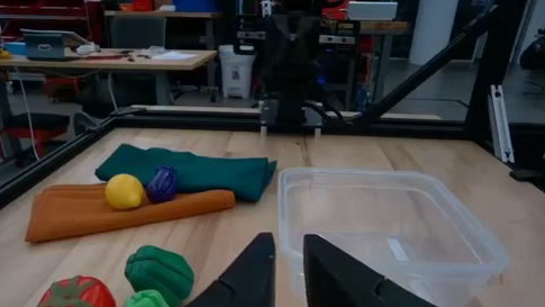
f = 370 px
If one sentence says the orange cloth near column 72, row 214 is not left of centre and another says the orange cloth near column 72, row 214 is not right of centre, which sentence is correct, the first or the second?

the second

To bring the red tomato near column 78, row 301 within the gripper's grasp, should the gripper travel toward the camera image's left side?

yes

